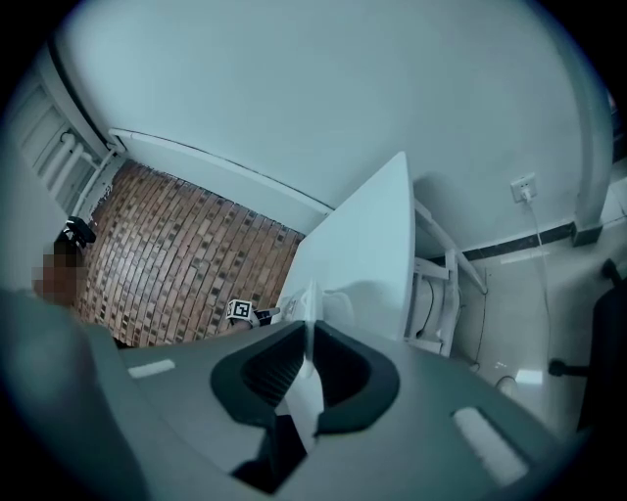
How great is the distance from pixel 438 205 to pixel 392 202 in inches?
13.90

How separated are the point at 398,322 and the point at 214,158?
33.12 inches

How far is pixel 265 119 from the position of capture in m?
0.36

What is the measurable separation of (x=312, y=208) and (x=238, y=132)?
459mm

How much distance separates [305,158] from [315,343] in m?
0.53

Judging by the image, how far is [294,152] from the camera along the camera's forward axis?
0.45m

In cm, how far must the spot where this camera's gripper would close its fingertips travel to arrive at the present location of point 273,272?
87.9

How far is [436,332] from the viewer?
0.28 m

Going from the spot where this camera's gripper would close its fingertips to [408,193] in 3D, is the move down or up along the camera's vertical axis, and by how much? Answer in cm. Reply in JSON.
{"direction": "up", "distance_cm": 14.7}

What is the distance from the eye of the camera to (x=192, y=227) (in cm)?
80.9

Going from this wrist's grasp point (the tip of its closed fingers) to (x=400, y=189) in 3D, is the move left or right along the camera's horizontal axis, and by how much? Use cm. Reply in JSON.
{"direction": "right", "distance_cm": 16.7}

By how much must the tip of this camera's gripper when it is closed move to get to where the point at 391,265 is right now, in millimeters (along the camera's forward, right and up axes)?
(87, 119, 30)

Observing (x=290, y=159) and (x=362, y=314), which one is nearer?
(x=362, y=314)

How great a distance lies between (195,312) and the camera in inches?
28.47

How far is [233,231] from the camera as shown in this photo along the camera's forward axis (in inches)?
35.57

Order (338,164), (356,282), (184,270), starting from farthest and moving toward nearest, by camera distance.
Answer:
(184,270) > (338,164) > (356,282)

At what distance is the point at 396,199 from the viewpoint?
0.24m

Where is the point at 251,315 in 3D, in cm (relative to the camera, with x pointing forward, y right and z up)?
(47.0, -21.1, -23.1)

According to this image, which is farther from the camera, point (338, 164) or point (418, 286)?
point (338, 164)

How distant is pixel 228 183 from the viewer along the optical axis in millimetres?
733

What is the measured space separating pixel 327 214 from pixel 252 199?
475mm

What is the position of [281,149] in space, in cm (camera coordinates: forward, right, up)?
(45.2, -10.5, 34.9)

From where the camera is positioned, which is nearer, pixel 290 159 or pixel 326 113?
pixel 326 113

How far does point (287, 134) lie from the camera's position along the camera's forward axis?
394 mm

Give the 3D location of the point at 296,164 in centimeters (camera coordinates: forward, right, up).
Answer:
(50.1, -5.8, 31.2)

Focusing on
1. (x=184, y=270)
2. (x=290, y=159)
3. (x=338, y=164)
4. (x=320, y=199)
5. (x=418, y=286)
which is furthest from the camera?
(x=184, y=270)

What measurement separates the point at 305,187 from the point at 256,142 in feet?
0.86
